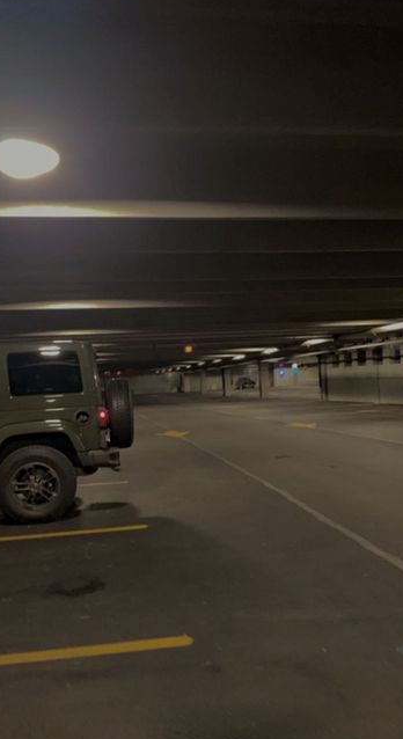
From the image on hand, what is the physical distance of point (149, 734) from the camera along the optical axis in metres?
2.15

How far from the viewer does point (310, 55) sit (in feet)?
8.74

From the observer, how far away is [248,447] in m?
11.1

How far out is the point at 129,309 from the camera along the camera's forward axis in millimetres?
7312

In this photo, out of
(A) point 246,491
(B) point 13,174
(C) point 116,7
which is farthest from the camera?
(A) point 246,491

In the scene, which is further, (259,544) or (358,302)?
(358,302)

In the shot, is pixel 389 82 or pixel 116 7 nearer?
pixel 116 7

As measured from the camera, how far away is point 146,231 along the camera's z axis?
5.08m

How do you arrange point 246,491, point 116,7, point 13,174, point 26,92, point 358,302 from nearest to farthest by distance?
1. point 116,7
2. point 26,92
3. point 13,174
4. point 246,491
5. point 358,302

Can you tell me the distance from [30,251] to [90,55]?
282 cm

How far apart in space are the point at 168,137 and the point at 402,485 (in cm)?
537

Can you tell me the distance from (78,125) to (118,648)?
257 centimetres

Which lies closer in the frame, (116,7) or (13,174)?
(116,7)

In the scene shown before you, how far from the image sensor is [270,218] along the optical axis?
15.0ft

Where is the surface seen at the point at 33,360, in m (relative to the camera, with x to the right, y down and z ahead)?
(-0.77, -0.04, 2.77)

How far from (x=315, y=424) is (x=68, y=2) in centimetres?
793

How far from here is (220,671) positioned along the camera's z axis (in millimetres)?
2653

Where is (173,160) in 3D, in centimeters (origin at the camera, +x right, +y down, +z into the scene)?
(-17, -125, 371)

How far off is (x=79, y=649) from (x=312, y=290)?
5.93 metres

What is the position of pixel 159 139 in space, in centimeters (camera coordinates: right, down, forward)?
(-23, -127, 344)

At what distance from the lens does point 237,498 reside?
262 inches

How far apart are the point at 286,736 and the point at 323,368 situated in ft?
21.7

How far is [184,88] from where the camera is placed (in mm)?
2782
